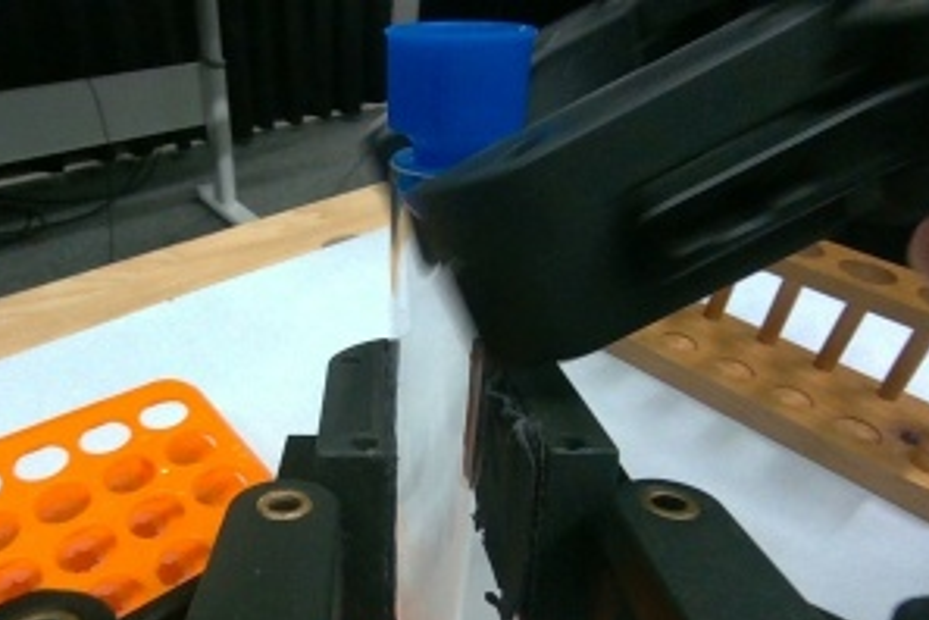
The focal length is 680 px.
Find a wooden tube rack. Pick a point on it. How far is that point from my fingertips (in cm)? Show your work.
Where the fingertips would meet: pixel (430, 422), depth ≈ 11.4 cm
Wooden tube rack: pixel (908, 446), depth ≈ 30.4 cm
Ahead = object depth − fingertip depth = 30.4 − 11.4 = 19.0 cm
Right of the fingertips ≈ 23.3 cm
Down from the fingertips ≈ 2.4 cm
Total distance = √(ahead² + right² + down²) = √(19.0² + 23.3² + 2.4²) = 30.2 cm
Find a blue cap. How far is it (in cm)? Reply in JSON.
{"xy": [458, 82], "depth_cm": 6.3}
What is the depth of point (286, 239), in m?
0.513
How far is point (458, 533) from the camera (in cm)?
9.5
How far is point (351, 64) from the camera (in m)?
2.463
